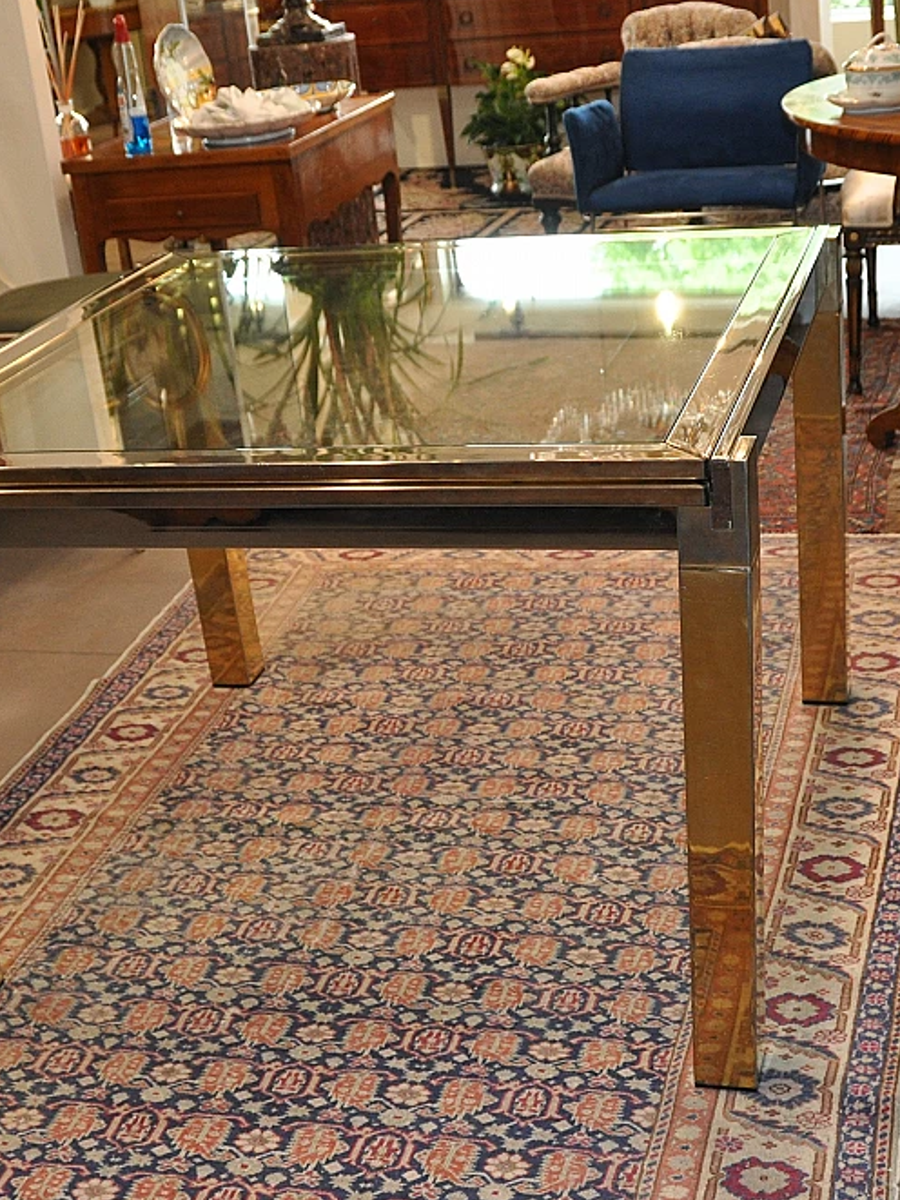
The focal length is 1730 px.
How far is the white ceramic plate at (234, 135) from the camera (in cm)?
456.6
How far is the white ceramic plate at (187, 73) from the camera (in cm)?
488.7
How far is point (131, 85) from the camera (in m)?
4.773
